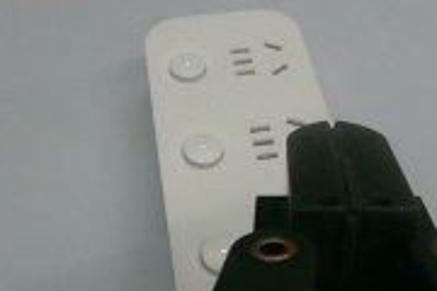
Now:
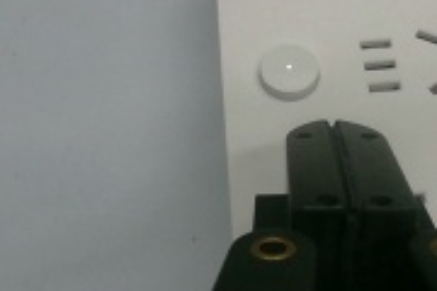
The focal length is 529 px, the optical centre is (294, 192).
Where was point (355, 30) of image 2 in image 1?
[246, 120]
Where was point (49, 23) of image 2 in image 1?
[20, 124]
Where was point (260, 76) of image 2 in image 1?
[184, 153]
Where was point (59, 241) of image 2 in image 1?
[39, 282]
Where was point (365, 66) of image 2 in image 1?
[253, 143]
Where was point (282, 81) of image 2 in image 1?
[199, 156]
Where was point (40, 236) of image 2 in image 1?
[24, 280]
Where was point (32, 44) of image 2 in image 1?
[7, 141]
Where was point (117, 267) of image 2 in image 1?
out of view
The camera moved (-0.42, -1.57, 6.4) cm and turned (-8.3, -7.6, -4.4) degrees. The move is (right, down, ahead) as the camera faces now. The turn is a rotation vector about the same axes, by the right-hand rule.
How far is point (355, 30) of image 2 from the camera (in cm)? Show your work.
Same point in image 1: (246, 120)
Lens distortion: small
With the camera's turn undone = (246, 120) rotated by (8.3, 7.6, 4.4) degrees = (325, 39)
Parallax in x = 325 - 355 = -30 px
Pixels from centre = 325 - 294 = 31 px
Depth = (focal length * move right - pixels from centre * move ahead) / parallax = (529 * (-0.42) - 31 * 6.4) / (-30) = (-222.18 - 198.4) / (-30) = -420.58 / (-30) = 14.0 cm
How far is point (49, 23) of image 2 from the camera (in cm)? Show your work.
Same point in image 1: (20, 124)
Lens distortion: small
With the camera's turn undone = (20, 124) rotated by (8.3, 7.6, 4.4) degrees = (105, 32)
Parallax in x = 105 - 49 = 56 px
Pixels from centre = 105 - 294 = -189 px
Depth = (focal length * move right - pixels from centre * move ahead) / parallax = (529 * (-0.42) - (-189) * 6.4) / 56 = (-222.18 - (-1209.6)) / 56 = 987.42 / 56 = 17.6 cm
